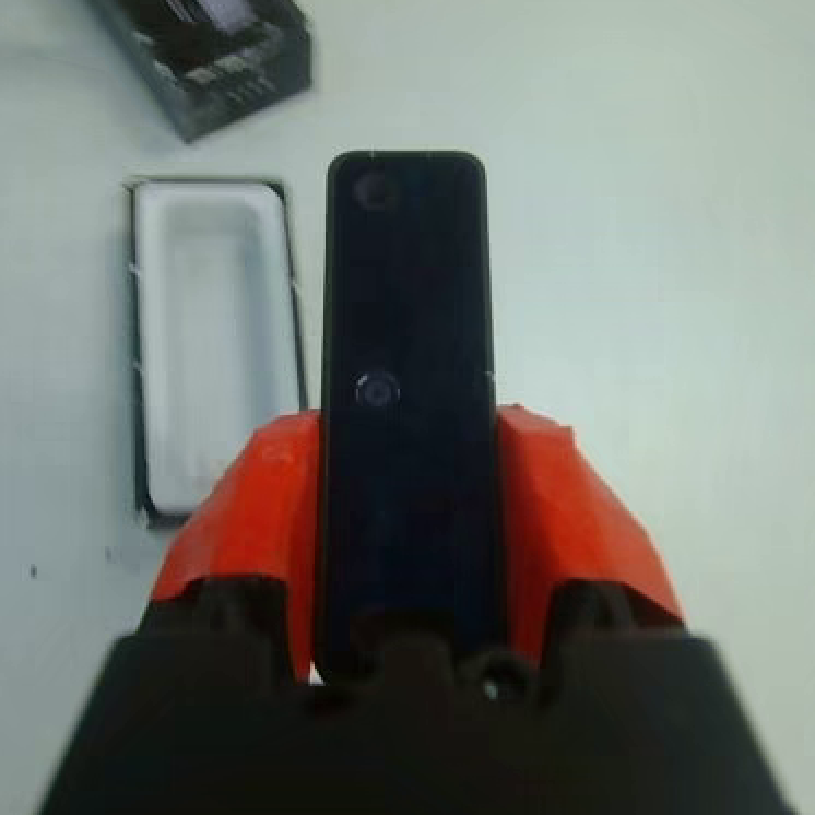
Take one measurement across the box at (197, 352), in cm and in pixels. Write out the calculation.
Real size: about 4.7 cm
Opposite edges: (134, 354), (300, 349)
Apparent size = sqrt((300 - 134)^2 + (354 - 349)^2) = 166 px
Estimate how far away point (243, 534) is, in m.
0.082
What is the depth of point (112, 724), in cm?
5.4
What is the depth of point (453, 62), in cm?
25.5
